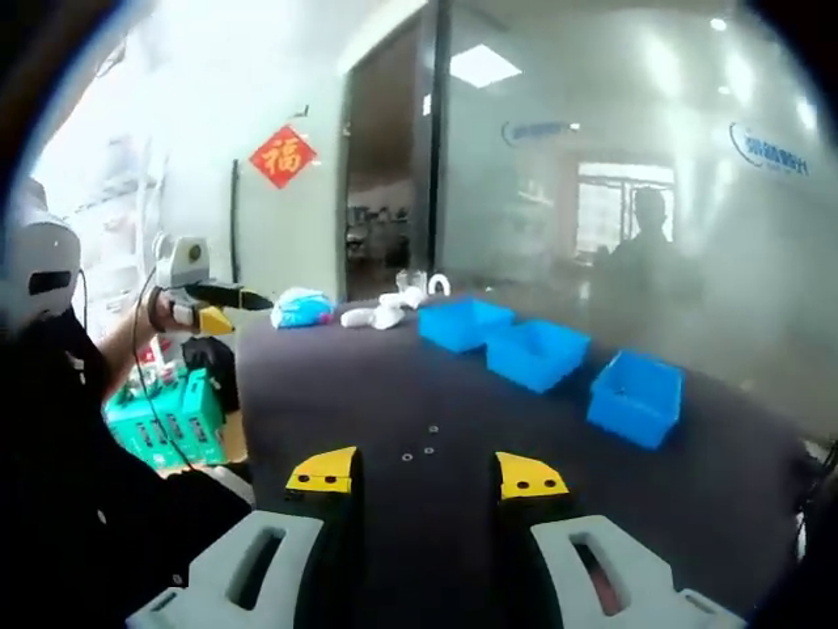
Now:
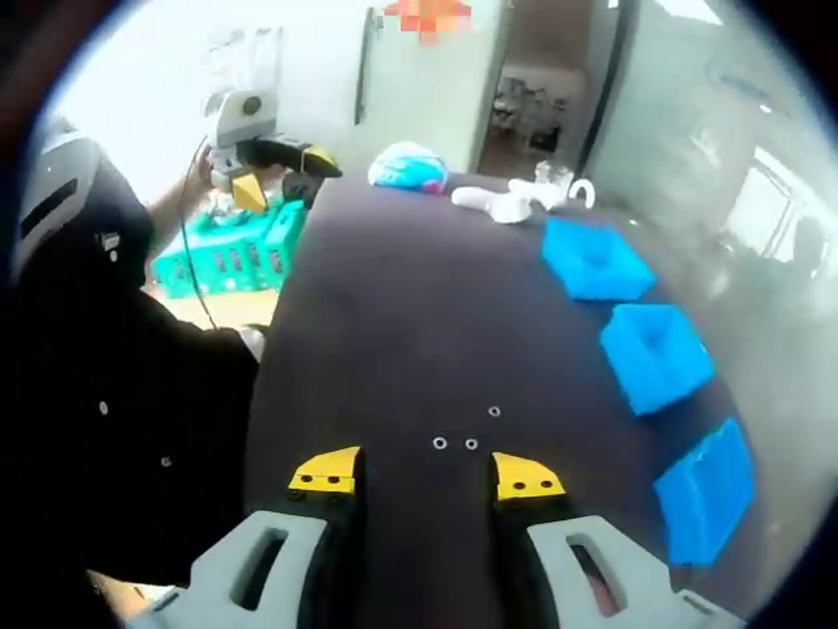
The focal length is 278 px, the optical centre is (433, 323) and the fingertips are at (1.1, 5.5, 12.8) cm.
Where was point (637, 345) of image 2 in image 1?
[521, 353]
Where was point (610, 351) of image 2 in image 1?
[499, 370]
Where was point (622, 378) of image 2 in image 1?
[516, 379]
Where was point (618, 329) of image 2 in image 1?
[500, 349]
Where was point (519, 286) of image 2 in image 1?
[414, 360]
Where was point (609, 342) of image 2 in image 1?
[495, 364]
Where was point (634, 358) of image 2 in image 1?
[522, 362]
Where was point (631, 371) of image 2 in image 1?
[522, 371]
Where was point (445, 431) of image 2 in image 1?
[410, 447]
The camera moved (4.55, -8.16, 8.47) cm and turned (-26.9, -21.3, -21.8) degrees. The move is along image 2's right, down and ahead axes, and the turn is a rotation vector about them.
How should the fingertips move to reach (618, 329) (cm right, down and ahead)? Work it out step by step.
Match in image 1: (500, 349)
Lens distortion: large, but it mostly cancels out here
Corrected for the turn = (500, 349) rotated by (26.9, 21.3, 21.8) degrees = (642, 261)
Shift in y = 261 - 329 = -68 px
Pixels from centre = 261 - 323 = -62 px
Depth = (focal length · move down - pixels from centre · move ahead) / shift = (278 · (-8.16) - (-62) · 8.47) / (-68) = (-2268.48 - (-525.14)) / (-68) = -1743.34 / (-68) = 25.6 cm
Right of the camera ≈ 20.3 cm
Down from the camera ≈ 0.6 cm
Offset = (right, down, depth) - fingertips = (20.3, 0.6, 25.6) - (1.1, 5.5, 12.8) = (19.2, -4.9, 12.8) cm
If I closed now, would that point be between the fingertips? no
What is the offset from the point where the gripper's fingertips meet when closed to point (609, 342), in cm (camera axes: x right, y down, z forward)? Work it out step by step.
Match in image 1: (495, 364)
Lens distortion: large, but it mostly cancels out here
Corrected for the turn = (495, 364) rotated by (26.9, 21.3, 21.8) degrees = (624, 275)
Shift in y = 275 - 342 = -67 px
Pixels from centre = 275 - 323 = -48 px
Depth = (focal length · move down - pixels from centre · move ahead) / shift = (278 · (-8.16) - (-48) · 8.47) / (-67) = (-2268.48 - (-406.56)) / (-67) = -1861.92 / (-67) = 27.8 cm
Right of the camera ≈ 20.6 cm
Down from the camera ≈ 2.2 cm
Offset = (right, down, depth) - fingertips = (20.6, 2.2, 27.8) - (1.1, 5.5, 12.8) = (19.5, -3.3, 15.0) cm
If I closed now, would that point be between the fingertips? no
